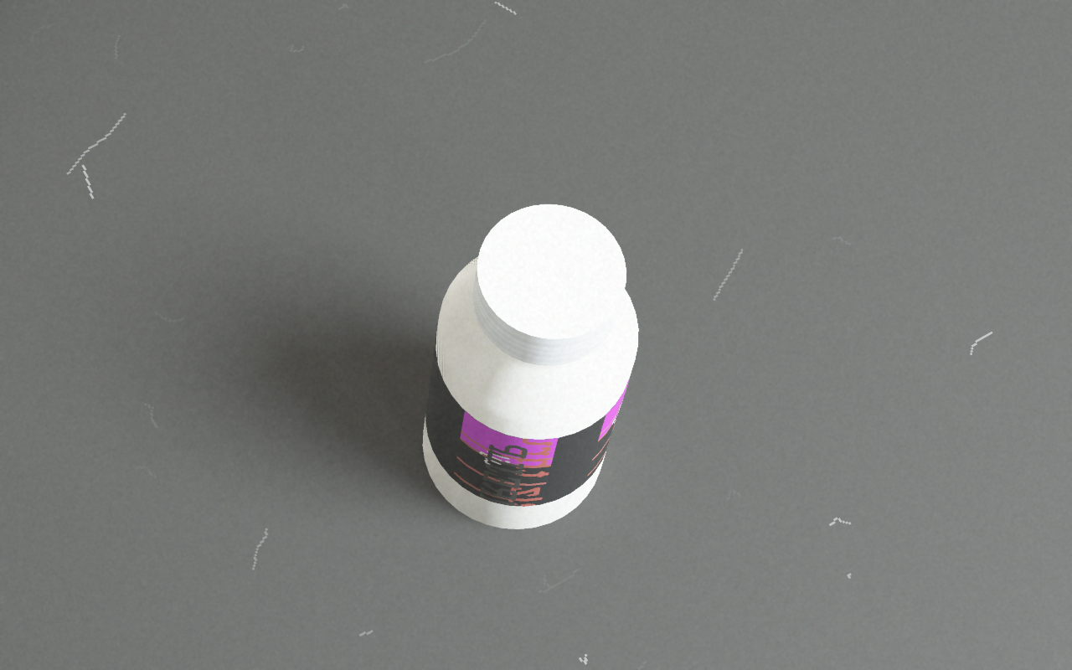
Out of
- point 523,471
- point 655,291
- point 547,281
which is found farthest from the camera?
point 655,291

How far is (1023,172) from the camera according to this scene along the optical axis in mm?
632

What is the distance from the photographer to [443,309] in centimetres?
52.9

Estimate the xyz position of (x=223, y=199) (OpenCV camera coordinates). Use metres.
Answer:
(-0.075, -0.033, 0.608)

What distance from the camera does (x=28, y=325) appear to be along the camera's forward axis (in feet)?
1.934

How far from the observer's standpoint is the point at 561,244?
0.508 meters

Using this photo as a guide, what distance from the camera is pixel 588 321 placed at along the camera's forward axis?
1.645 feet

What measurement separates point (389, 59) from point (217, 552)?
136mm

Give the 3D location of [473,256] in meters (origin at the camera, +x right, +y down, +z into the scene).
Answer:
(-0.015, -0.019, 0.608)

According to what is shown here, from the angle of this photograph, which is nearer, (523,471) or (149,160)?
(523,471)

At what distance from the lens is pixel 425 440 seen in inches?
22.73

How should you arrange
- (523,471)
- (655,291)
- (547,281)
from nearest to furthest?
(547,281), (523,471), (655,291)

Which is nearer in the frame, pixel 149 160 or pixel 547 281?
pixel 547 281

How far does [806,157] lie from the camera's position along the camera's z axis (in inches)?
24.72

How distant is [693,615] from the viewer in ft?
1.887

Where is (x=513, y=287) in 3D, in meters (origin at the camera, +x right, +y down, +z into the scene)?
(-0.004, -0.009, 0.503)

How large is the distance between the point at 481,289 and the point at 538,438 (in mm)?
43

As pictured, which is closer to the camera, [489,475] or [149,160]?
[489,475]

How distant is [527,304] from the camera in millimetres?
502

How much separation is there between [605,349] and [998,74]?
6.98 inches

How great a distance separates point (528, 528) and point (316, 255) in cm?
8.4

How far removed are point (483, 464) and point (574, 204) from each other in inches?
3.64

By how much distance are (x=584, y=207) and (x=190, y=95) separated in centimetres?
10.0
